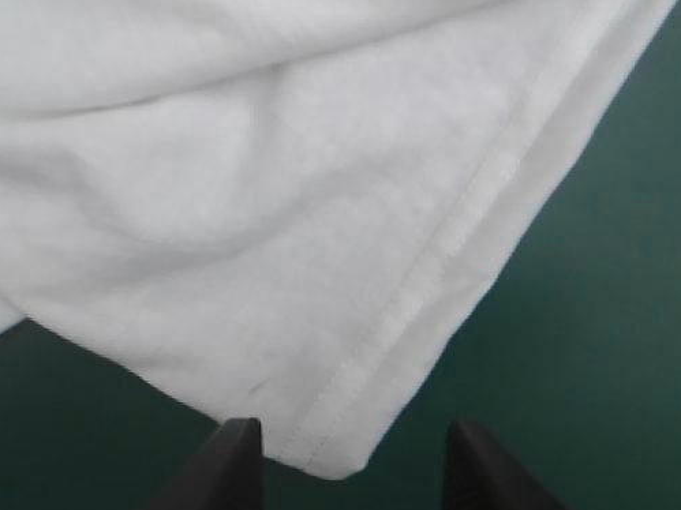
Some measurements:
Quick one: depth of the t-shirt located at 253,201? 7.0 in
To center the gripper on the t-shirt located at 253,201, go left or right? Left
Does the robot need to move its hand up or down, as its camera sees things, to point at the t-shirt located at 253,201? Up
